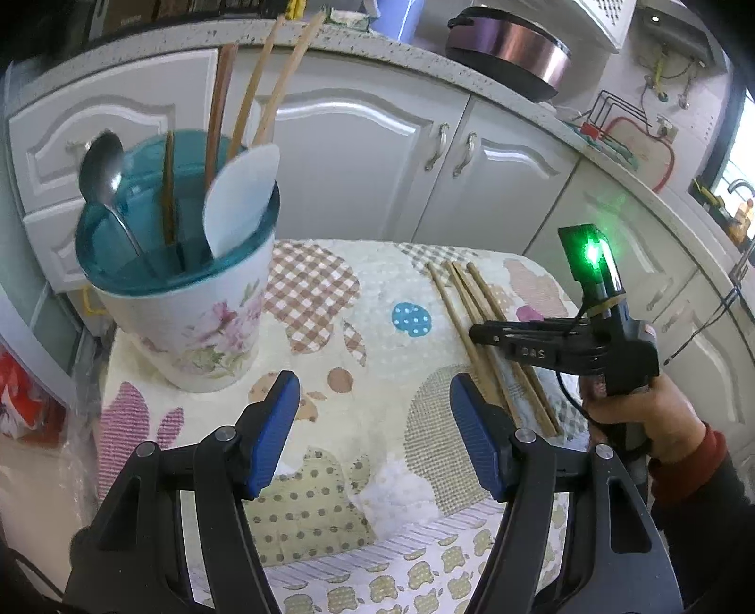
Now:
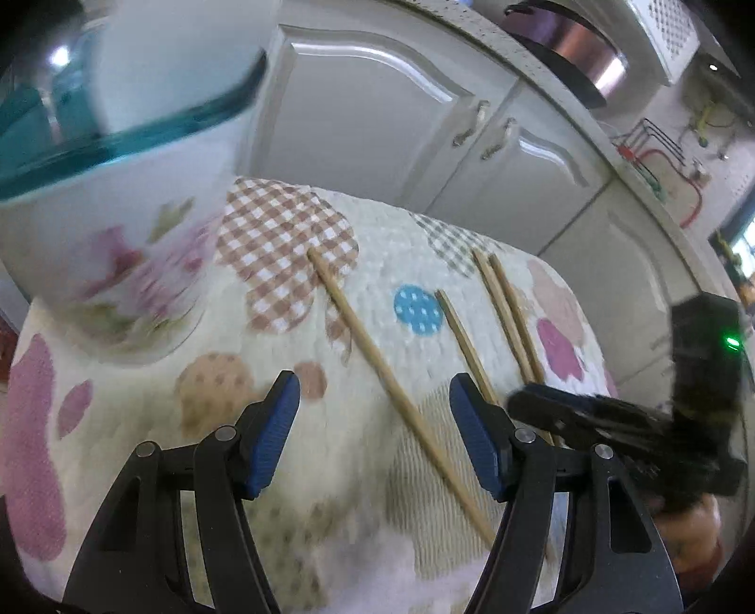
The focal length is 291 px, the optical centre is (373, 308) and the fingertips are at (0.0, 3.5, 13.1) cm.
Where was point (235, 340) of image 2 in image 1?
[284, 361]
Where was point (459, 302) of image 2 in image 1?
[443, 307]
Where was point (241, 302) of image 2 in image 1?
[283, 335]
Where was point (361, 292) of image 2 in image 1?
[367, 314]
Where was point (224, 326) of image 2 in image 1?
[275, 353]
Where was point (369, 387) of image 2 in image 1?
[383, 379]
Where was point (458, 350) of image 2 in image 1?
[447, 343]
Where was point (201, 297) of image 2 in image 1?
[257, 336]
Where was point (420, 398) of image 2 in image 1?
[421, 382]
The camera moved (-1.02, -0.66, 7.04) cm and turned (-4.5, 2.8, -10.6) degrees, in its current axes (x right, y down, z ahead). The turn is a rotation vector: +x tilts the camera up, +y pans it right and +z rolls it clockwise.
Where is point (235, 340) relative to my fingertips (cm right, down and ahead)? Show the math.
In image 1: (284, 361)
Lens distortion: too large to triangulate
Estimated depth ≈ 14.0 cm
Right of the camera ≈ -7.3 cm
Down from the camera ≈ 1.7 cm
From the fingertips = (right, down, depth) - fingertips = (-7.3, 1.7, 14.0) - (0.0, 3.5, 13.1) = (-7.3, -1.8, 0.9) cm
Would closing now pinch that exact spot? no
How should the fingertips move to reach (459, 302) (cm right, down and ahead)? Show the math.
In image 1: (443, 307)
Lens distortion: small
Corrected for the turn = (443, 307) rotated by (4.5, -2.8, 10.6) degrees = (429, 296)
Parallax in x = 429 - 459 = -30 px
Pixels from centre = 429 - 373 = 56 px
Depth = (focal length · move right - pixels from centre · move ahead) / parallax = (291 · (-1.02) - 56 · 7.04) / (-30) = (-296.82 - 394.24) / (-30) = -691.06 / (-30) = 23.0 cm
Right of the camera ≈ 7.0 cm
Down from the camera ≈ -0.5 cm
From the fingertips = (right, down, depth) - fingertips = (7.0, -0.5, 23.0) - (0.0, 3.5, 13.1) = (7.0, -4.0, 9.9) cm
Would closing now pinch that exact spot? no
